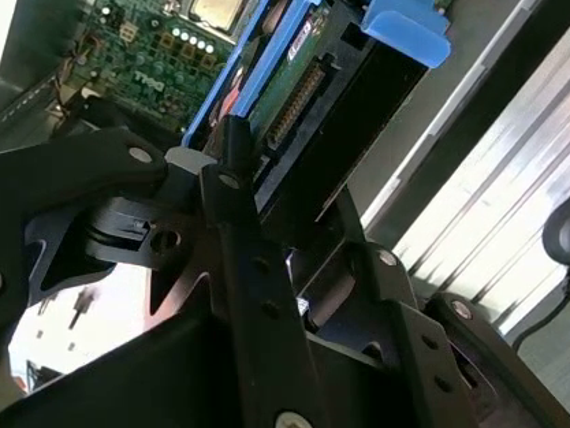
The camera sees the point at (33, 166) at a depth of 8.9 cm.
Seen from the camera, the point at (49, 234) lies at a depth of 8.8 cm.
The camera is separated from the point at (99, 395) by 6.5 cm.
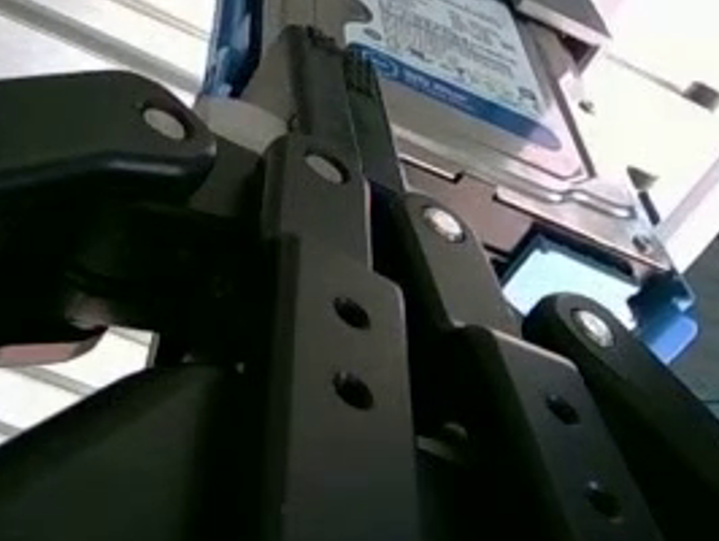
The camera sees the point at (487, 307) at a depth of 11.7 cm.
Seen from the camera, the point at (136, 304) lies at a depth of 11.2 cm.
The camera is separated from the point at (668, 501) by 10.9 cm.
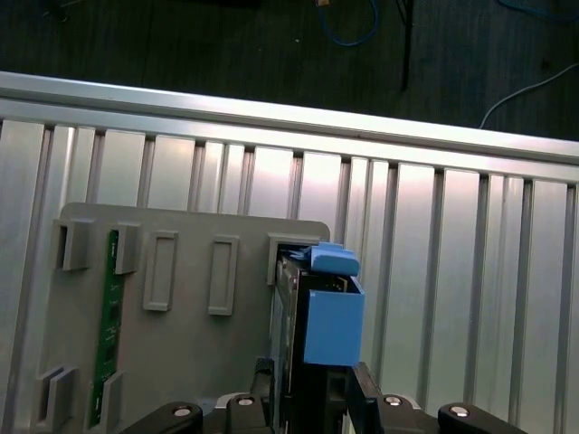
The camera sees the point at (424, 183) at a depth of 29.7 cm.
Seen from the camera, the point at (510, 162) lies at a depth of 30.2 cm.
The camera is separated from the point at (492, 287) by 29.7 cm.
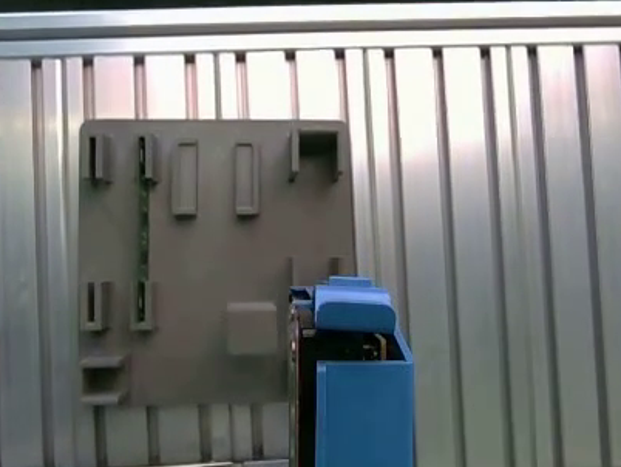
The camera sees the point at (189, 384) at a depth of 45.8 cm.
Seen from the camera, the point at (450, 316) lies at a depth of 48.6 cm.
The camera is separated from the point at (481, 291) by 48.9 cm.
